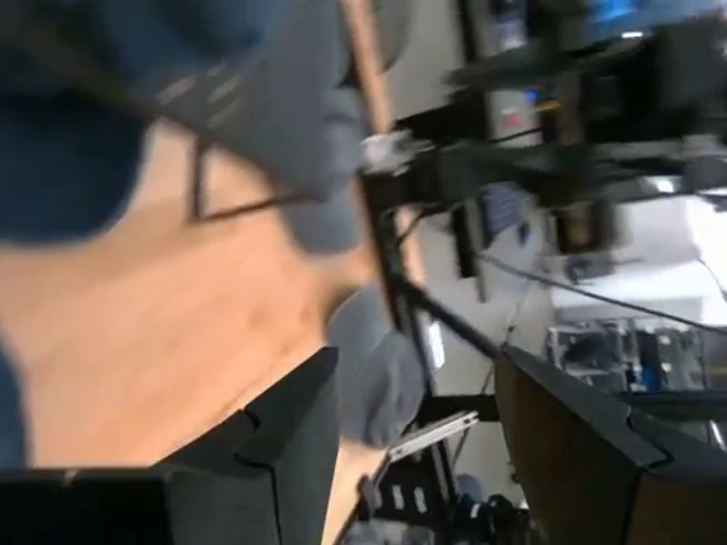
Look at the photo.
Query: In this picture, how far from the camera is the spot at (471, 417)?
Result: 76.9 cm
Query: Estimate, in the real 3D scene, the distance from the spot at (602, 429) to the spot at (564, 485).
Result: 1.4 cm
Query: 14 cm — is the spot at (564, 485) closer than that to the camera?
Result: Yes
